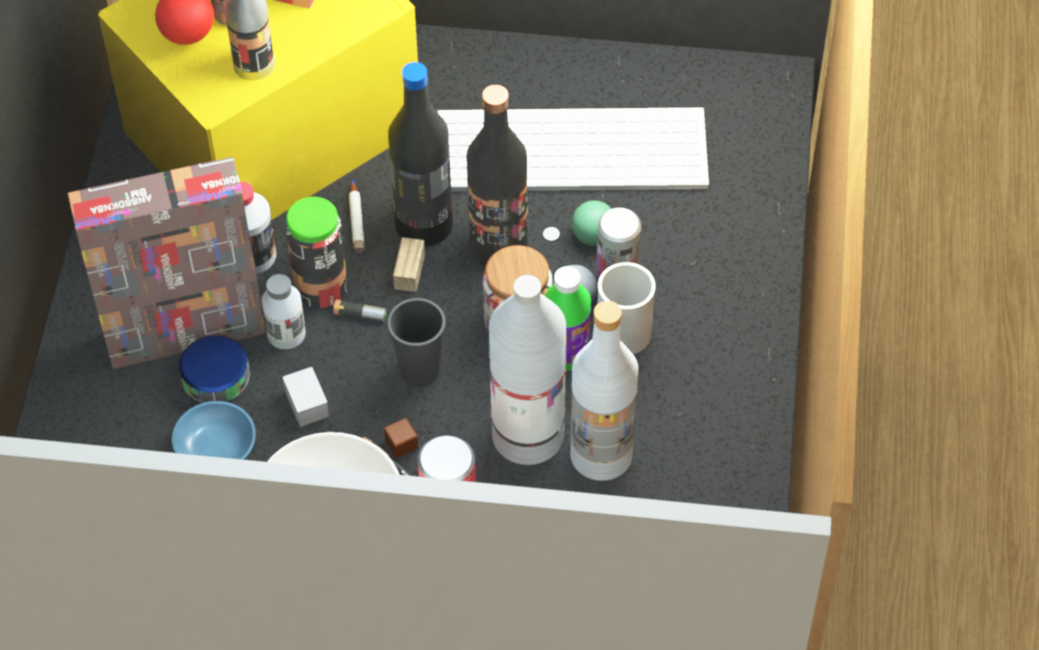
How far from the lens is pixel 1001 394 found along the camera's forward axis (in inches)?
146.42

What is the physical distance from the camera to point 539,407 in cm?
274.5

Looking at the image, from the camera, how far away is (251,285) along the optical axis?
9.414 ft

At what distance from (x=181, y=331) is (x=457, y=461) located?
0.428 m

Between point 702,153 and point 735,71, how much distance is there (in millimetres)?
164

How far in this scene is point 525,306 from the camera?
2.623 m

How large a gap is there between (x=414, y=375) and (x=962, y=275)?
4.264 feet

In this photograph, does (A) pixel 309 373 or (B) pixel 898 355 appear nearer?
(A) pixel 309 373

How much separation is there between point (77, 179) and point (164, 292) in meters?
0.481

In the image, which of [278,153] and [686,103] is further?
[686,103]

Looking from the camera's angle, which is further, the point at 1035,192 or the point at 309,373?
the point at 1035,192

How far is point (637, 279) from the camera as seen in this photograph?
2.910 meters

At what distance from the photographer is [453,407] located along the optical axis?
9.497 ft

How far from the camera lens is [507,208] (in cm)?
291.2

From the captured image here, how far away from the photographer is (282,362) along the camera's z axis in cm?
293.4

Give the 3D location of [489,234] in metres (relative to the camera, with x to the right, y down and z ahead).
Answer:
(-0.037, -0.114, 2.955)

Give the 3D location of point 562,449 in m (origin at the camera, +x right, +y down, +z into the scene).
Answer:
(0.053, 0.152, 2.859)
